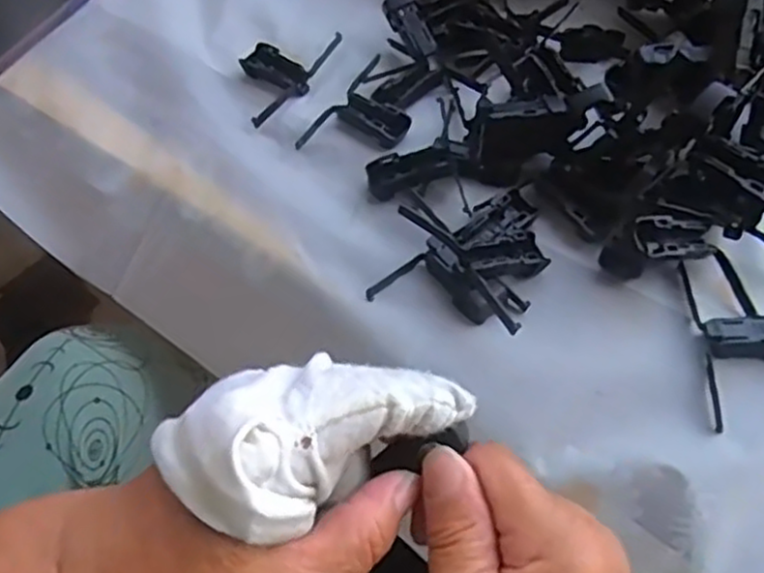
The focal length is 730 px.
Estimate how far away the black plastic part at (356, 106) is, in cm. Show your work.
Edge pixels: (381, 56), (295, 148)
Real span ≈ 7.5 cm
Apparent span = √((381 - 295)² + (148 - 56)²) = 126 px
Distance = focal length · real span / apparent span = 730 · 7.5 / 126 = 43.5 cm
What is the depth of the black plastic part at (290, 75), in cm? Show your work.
Edge pixels: (340, 32), (255, 128)
Real span ≈ 8.1 cm
Apparent span = √((340 - 255)² + (128 - 32)²) = 128 px
Distance = focal length · real span / apparent span = 730 · 8.1 / 128 = 46.2 cm
